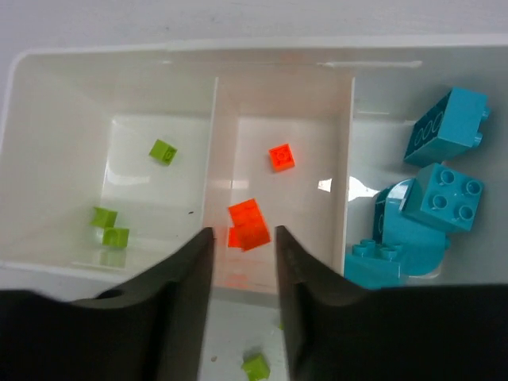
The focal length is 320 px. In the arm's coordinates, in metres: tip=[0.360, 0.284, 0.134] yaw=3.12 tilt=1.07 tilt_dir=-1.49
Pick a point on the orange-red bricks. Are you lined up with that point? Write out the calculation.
Orange-red bricks: at (248, 225)
Going straight down, the gripper lands at: (251, 234)
Error right in the picture: about -0.001 m
Error up in the picture: about 0.005 m
Picture right, in the arm's axes = (cos(yaw), sin(yaw)) = (cos(3.12), sin(3.12)) = (-1.000, 0.022)
Picture up, in the arm's axes = (-sin(yaw), cos(yaw)) = (-0.022, -1.000)
Move = error right * picture right + error up * picture up = -0.001 * (-1.000, 0.022) + 0.005 * (-0.022, -1.000) = (0.001, -0.005) m
Goal = tip + move = (0.360, 0.284) + (0.001, -0.005) = (0.361, 0.279) m
Length of the move = sqrt(0.001^2 + (-0.005)^2) = 0.005 m
Lined up (within 0.02 m)? 0.005 < 0.02, so yes
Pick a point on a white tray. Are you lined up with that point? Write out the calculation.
White tray: at (119, 83)
Going straight down, the gripper lands at: (251, 234)
Error right in the picture: about -0.105 m
Error up in the picture: about 0.115 m
Picture right, in the arm's axes = (cos(yaw), sin(yaw)) = (cos(3.12), sin(3.12)) = (-1.000, 0.022)
Picture up, in the arm's axes = (-sin(yaw), cos(yaw)) = (-0.022, -1.000)
Move = error right * picture right + error up * picture up = -0.105 * (-1.000, 0.022) + 0.115 * (-0.022, -1.000) = (0.102, -0.117) m
Goal = tip + move = (0.360, 0.284) + (0.102, -0.117) = (0.462, 0.167) m
Length of the move = sqrt(0.102^2 + (-0.117)^2) = 0.155 m
Lined up (within 0.02 m)? 0.155 >= 0.02, so no
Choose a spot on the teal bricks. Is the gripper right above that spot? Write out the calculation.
Teal bricks: at (440, 194)
Going straight down, the gripper lands at: (251, 234)
Error right in the picture: about 0.104 m
Error up in the picture: about 0.021 m
Picture right, in the arm's axes = (cos(yaw), sin(yaw)) = (cos(3.12), sin(3.12)) = (-1.000, 0.022)
Picture up, in the arm's axes = (-sin(yaw), cos(yaw)) = (-0.022, -1.000)
Move = error right * picture right + error up * picture up = 0.104 * (-1.000, 0.022) + 0.021 * (-0.022, -1.000) = (-0.104, -0.019) m
Goal = tip + move = (0.360, 0.284) + (-0.104, -0.019) = (0.256, 0.265) m
Length of the move = sqrt((-0.104)^2 + (-0.019)^2) = 0.106 m
Lined up (within 0.02 m)? 0.106 >= 0.02, so no
